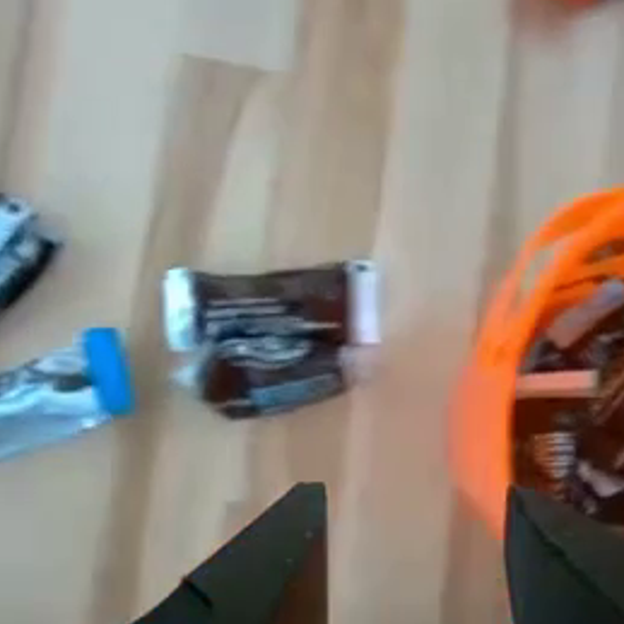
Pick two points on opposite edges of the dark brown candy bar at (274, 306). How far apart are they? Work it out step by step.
True size ≈ 7.9 cm
Endpoints: (164, 311), (376, 302)
Size in the image = √((376 - 164)² + (311 - 302)²) = 212 px
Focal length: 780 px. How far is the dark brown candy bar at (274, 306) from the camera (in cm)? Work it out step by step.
Depth = focal length · true size / size in the image = 780 · 7.9 / 212 = 29.1 cm
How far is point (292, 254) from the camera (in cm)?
30.2
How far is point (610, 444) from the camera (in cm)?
28.0
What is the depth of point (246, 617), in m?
0.068
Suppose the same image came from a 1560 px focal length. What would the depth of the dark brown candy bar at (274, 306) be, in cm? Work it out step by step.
Depth = focal length · true size / size in the image = 1560 · 7.9 / 212 = 58.1 cm
